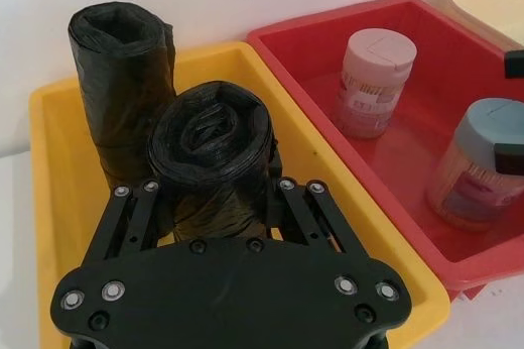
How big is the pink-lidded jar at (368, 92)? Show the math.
Actual size ~ 9.3 cm
Endpoints: (356, 136), (387, 29)
Apparent size = sqrt((387 - 356)**2 + (136 - 29)**2) = 111 px
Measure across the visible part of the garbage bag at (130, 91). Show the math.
Actual size ~ 4.7 cm
Endpoints: (83, 101), (172, 83)
Apparent size = sqrt((172 - 83)**2 + (101 - 83)**2) = 91 px
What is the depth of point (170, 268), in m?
0.106
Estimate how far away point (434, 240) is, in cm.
27.9
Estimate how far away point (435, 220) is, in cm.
29.1
